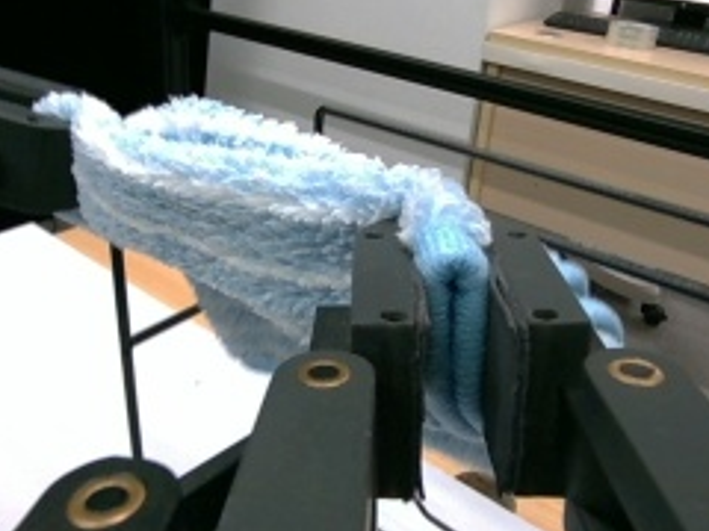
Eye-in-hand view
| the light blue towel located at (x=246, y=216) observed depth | 0.128 m |
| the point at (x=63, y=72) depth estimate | 1.557 m |
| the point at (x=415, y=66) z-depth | 1.167 m |
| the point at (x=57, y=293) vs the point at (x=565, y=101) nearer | the point at (x=57, y=293) |
